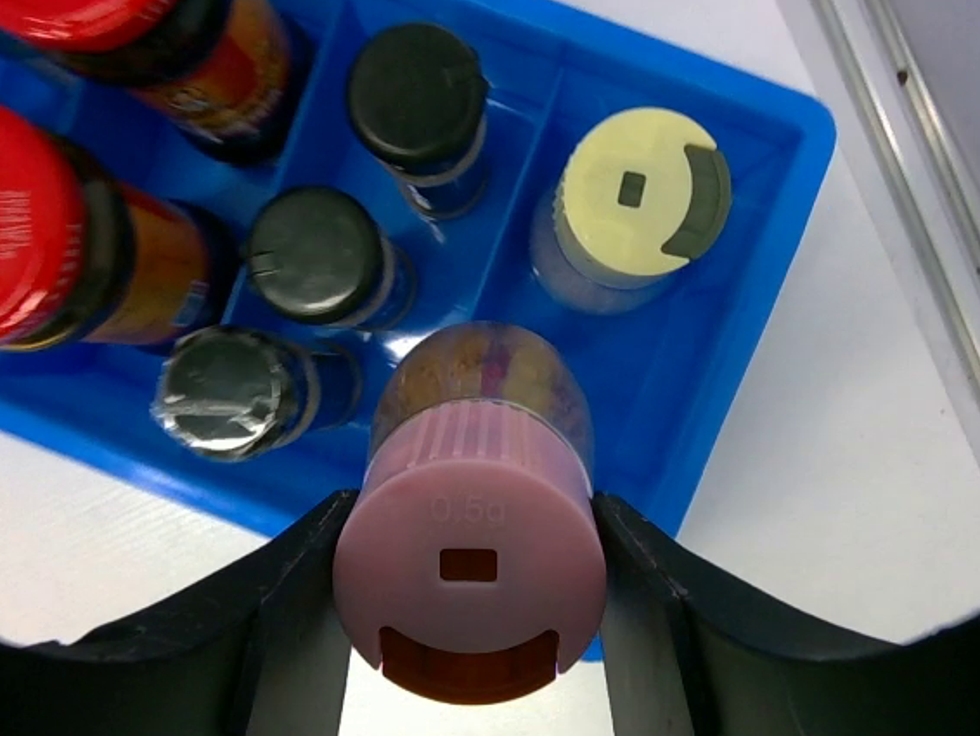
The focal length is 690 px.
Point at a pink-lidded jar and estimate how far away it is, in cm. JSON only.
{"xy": [468, 572], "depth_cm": 11.2}
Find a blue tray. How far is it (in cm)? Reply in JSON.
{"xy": [767, 154], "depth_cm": 23.7}
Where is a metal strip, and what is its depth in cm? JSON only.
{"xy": [941, 241], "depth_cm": 30.7}
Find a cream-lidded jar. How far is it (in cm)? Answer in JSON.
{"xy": [638, 193], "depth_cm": 18.9}
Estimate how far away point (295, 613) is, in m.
0.098
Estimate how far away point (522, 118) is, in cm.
29.0
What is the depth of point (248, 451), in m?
0.205
